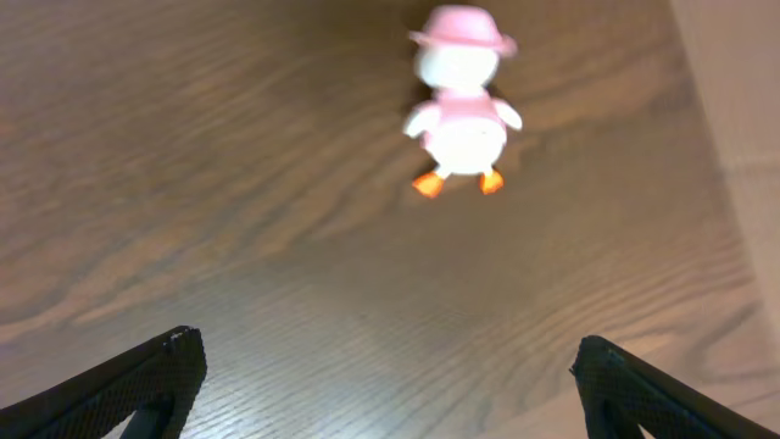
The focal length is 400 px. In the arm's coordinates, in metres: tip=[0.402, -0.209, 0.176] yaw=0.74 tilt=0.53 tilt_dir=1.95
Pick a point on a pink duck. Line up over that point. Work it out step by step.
Pink duck: at (461, 121)
Where the gripper would land: (333, 283)
Offset right in the image ≈ 0.074 m
Offset up in the image ≈ 0.105 m
Image right, in the arm's axes = (cos(yaw), sin(yaw)) = (cos(0.74), sin(0.74)) = (0.738, 0.674)
Image up, in the arm's axes = (-sin(yaw), cos(yaw)) = (-0.674, 0.738)
Move = offset right * image right + offset up * image up = 0.074 * (0.738, 0.674) + 0.105 * (-0.674, 0.738) = (-0.016, 0.127) m
New position = tip + move = (0.402, -0.209) + (-0.016, 0.127) = (0.386, -0.082) m
Length of the move = sqrt((-0.016)^2 + 0.127^2) = 0.128 m
Lined up before the move (within 0.02 m)? 0.128 >= 0.02, so no
